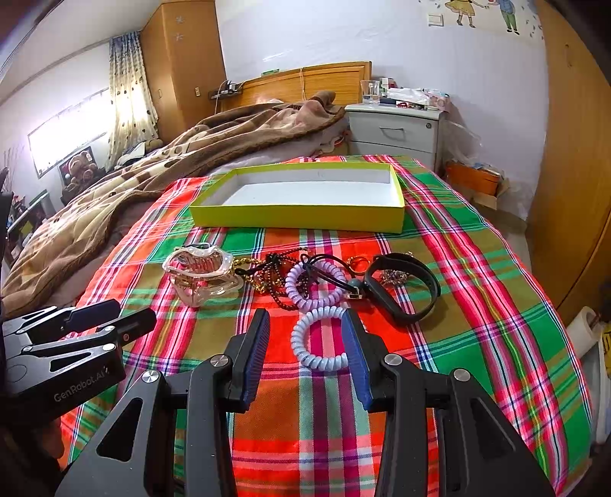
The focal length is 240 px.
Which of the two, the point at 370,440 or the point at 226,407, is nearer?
the point at 226,407

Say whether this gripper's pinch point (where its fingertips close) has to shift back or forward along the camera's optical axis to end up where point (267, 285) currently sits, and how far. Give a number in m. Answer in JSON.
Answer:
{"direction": "forward", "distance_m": 0.082}

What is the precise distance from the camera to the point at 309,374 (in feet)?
0.47

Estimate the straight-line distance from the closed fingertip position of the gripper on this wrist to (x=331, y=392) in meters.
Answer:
0.05

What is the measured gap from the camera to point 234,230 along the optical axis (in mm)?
296

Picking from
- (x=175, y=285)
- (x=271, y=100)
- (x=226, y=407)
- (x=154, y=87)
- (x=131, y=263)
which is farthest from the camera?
(x=154, y=87)

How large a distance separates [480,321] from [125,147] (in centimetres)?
289.6

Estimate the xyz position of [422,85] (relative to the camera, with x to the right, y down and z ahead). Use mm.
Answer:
(663, -954, 928)

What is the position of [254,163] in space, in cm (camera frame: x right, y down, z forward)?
(-15.3, -29.1, 68.2)

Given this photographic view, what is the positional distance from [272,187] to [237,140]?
45.9cm

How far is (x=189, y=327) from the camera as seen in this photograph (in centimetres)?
18.5

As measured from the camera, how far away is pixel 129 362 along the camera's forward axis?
0.15m

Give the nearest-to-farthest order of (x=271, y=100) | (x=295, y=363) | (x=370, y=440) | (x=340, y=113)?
(x=370, y=440) < (x=295, y=363) < (x=340, y=113) < (x=271, y=100)

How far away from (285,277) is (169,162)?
926 mm

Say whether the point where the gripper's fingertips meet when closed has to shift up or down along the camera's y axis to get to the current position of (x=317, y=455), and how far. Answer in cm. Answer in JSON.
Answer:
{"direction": "down", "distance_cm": 7.9}

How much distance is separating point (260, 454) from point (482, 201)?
123.1cm

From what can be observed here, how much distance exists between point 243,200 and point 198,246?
12.1 cm

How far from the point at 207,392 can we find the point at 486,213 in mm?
1348

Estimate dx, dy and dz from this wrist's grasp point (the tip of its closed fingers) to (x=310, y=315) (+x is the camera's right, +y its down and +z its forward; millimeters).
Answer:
(4, 7, 44)

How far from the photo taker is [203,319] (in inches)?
7.53

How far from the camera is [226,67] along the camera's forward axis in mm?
1623

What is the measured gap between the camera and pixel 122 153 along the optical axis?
69.81 inches

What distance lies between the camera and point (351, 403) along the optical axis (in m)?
0.13

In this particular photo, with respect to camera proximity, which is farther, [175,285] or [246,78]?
[246,78]

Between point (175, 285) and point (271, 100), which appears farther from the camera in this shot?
point (271, 100)

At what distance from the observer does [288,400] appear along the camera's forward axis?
5.11 inches

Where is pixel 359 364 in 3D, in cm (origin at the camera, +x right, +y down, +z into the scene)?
(2.1, 4.1, 8.2)
